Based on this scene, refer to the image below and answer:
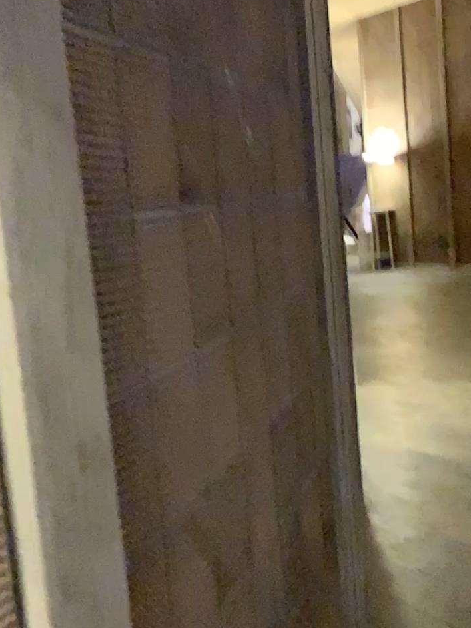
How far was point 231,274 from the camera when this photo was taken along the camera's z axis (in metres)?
2.22

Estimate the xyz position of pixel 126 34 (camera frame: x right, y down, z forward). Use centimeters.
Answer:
(-16, -42, 163)

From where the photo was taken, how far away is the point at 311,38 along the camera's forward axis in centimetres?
325

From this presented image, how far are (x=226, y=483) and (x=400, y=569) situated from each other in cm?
227

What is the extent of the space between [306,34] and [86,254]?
6.39 ft

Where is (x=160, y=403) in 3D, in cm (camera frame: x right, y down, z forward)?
(-12, 15, 174)

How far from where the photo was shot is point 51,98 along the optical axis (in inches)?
52.3

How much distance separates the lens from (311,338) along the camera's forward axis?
3.00 meters

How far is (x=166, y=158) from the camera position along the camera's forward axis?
1828mm

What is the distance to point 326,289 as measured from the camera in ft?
10.4

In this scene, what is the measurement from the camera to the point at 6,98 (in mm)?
1223

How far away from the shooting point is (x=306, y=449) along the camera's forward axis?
286 centimetres

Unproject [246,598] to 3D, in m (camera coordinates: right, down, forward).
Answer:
(0.02, 0.59, 2.18)

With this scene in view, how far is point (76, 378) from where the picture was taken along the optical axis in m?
1.37
